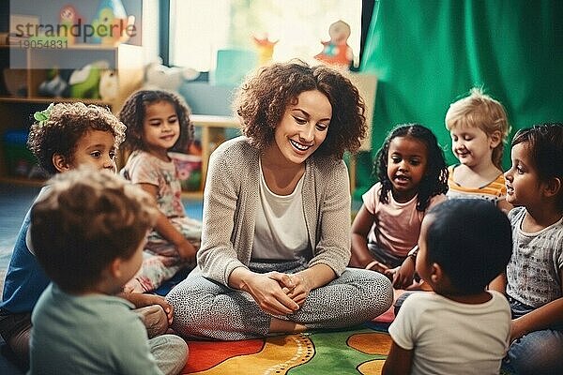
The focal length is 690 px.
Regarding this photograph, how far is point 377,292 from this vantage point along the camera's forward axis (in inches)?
75.4

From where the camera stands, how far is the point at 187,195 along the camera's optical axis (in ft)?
13.3

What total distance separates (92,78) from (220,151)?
2.49m

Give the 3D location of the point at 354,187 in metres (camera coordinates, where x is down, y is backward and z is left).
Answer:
(0.00, -3.79, -0.40)

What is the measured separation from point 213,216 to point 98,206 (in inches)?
31.1

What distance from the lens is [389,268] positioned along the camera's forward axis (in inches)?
92.5

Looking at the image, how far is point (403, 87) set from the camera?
3533 mm

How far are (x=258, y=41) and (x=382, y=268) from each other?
2165 millimetres

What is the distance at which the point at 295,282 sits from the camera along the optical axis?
175 cm

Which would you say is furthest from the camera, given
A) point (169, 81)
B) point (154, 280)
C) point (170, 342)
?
point (169, 81)

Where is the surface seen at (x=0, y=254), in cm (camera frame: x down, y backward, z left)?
(25, -257, 104)

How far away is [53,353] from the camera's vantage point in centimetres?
108

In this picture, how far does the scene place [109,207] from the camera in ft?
3.57

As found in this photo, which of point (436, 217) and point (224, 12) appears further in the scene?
point (224, 12)

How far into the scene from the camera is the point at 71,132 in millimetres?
1684

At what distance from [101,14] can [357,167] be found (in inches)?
71.7

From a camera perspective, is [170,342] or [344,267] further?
[344,267]

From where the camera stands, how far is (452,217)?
1214 mm

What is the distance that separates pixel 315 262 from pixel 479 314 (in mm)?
753

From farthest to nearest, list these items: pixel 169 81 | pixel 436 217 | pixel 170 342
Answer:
pixel 169 81 > pixel 170 342 > pixel 436 217

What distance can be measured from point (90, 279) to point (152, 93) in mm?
1590

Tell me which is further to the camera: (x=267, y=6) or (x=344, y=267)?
(x=267, y=6)

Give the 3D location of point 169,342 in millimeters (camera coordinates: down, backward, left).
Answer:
(353, -1576, 255)
